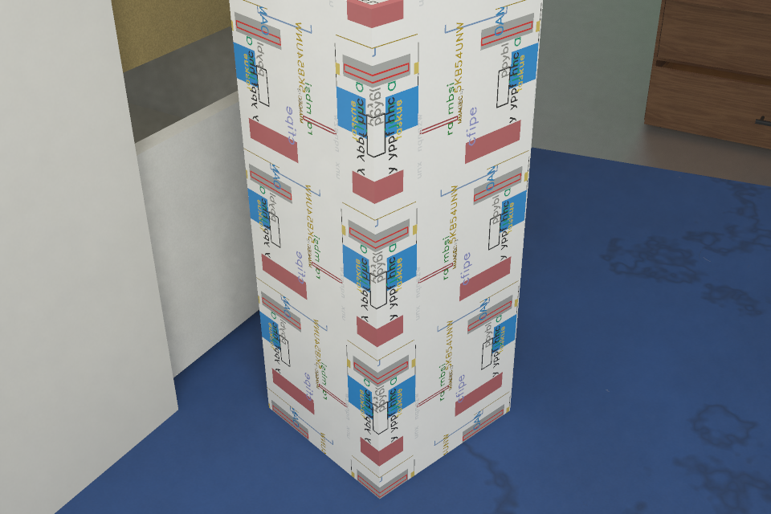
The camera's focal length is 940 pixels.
farther of the spot at pixel <352, 48> and the spot at pixel <514, 391> = The spot at pixel <514, 391>.
the spot at pixel <519, 366> camera depth = 41.6 cm.
the spot at pixel <173, 91> / the spot at pixel <101, 131> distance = 31.7 cm.
farther target (the spot at pixel <173, 91>, the spot at pixel <348, 221>) = The spot at pixel <173, 91>.
3D dist the spot at pixel <514, 391> to the spot at pixel <352, 48> = 19.1 cm.
the spot at pixel <101, 131> depth estimate = 31.4 cm.
viewer distance to the spot at pixel <38, 12> = 28.0 cm.
direct distance the spot at pixel <519, 366>–the spot at pixel <38, 12> = 24.4 cm.
